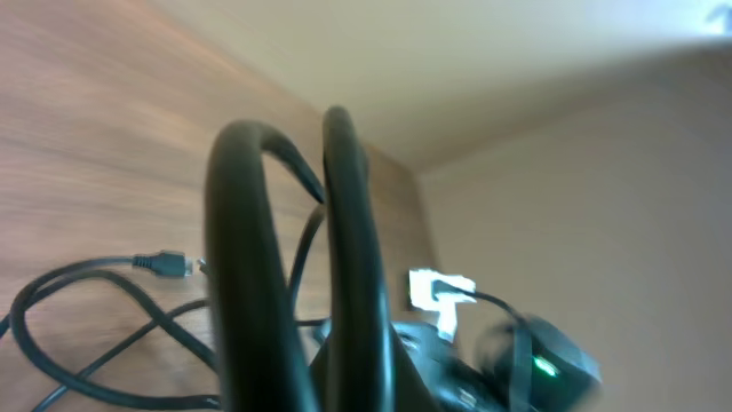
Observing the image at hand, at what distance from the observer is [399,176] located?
95.9cm

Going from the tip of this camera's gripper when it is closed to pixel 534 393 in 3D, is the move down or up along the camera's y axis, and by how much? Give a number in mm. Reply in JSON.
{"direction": "down", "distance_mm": 120}

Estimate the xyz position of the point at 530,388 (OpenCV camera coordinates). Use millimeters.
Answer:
(136, 151, 305)

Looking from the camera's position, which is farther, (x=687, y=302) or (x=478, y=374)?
(x=687, y=302)

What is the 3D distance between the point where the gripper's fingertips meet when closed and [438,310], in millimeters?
267

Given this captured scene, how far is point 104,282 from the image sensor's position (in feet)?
1.00

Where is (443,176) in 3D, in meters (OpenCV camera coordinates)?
(0.225, -0.089, 1.094)

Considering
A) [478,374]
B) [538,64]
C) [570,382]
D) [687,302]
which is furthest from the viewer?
[687,302]

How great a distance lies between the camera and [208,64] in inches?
19.46

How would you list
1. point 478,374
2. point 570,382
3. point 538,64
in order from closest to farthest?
point 570,382 → point 478,374 → point 538,64

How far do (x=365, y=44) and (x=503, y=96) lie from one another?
36.8 cm

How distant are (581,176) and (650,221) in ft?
0.57

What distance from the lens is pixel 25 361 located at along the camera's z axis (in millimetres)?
249

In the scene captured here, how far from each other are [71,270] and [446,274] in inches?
34.74

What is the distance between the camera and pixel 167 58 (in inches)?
17.26

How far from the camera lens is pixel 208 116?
1.528ft

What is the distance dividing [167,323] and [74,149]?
0.17 m

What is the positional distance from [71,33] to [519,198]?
0.94 metres

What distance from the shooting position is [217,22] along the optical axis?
1.606ft

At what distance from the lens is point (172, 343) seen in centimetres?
33.5

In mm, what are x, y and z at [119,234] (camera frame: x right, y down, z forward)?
(-221, 24, 328)

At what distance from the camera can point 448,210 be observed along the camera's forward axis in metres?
1.07

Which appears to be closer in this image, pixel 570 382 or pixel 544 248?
pixel 570 382

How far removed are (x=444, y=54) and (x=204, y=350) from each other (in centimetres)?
56.7

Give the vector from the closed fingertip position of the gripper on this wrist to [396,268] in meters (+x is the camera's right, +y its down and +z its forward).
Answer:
(0.063, 0.094, 0.680)

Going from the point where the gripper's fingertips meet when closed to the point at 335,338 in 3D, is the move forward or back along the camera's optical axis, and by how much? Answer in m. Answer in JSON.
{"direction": "back", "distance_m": 0.031}
